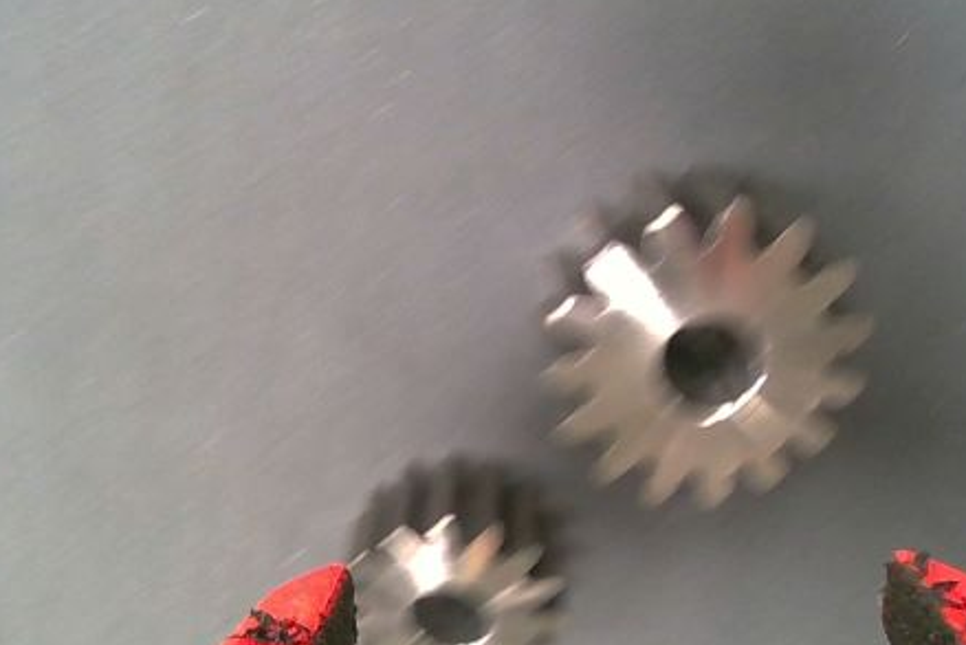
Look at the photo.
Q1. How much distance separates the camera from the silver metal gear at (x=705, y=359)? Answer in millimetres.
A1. around 142 millimeters

